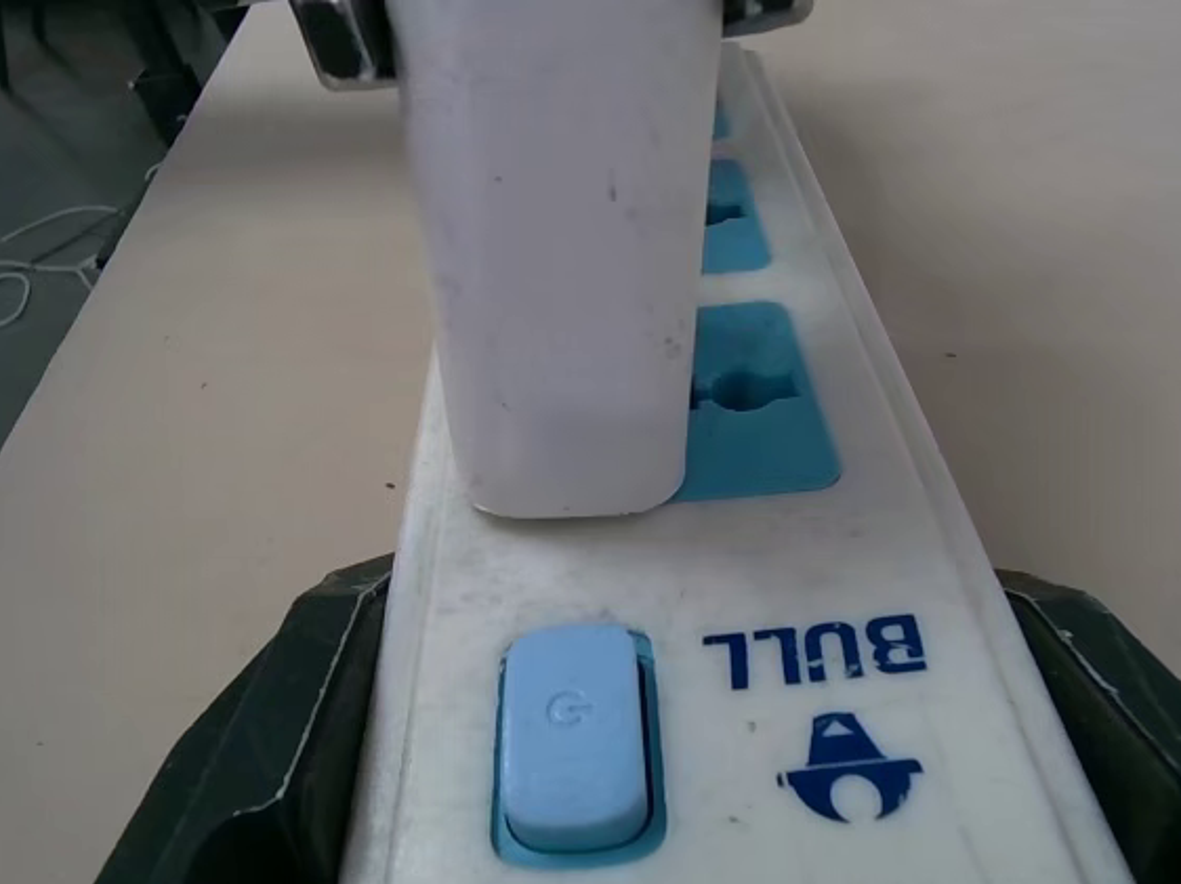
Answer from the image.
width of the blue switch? 0.4 inches.
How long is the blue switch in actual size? 0.7 inches.
